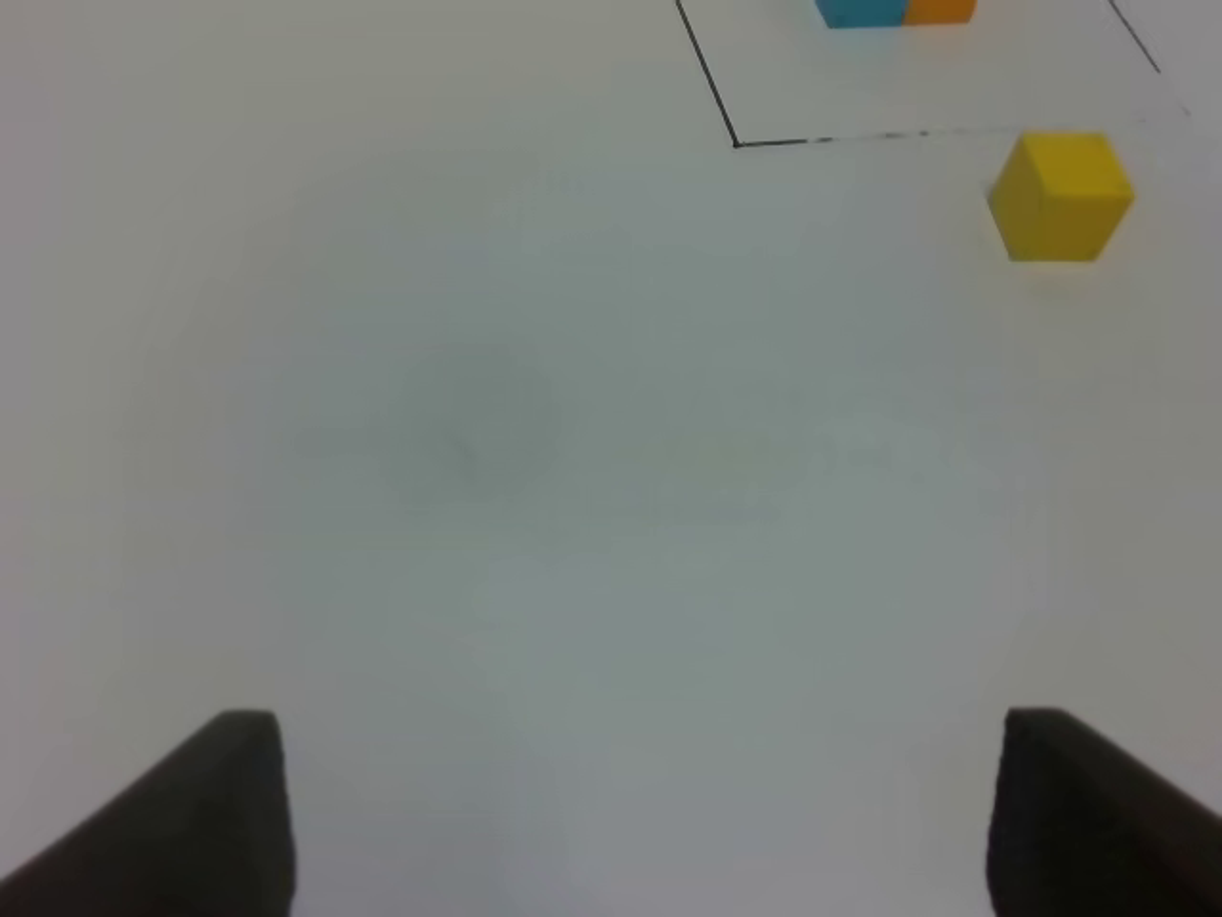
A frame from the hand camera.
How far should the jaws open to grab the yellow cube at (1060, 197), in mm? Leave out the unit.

59

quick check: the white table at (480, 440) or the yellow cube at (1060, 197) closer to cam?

white table

